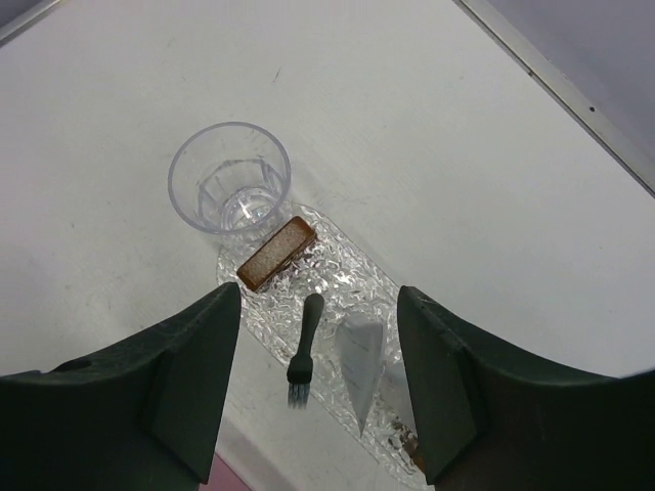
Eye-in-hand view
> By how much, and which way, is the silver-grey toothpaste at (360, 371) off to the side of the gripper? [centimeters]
Right 2.0 centimeters
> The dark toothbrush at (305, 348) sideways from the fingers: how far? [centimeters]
Left 0.6 centimeters
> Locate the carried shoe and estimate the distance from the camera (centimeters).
The camera can't see the carried shoe from here.
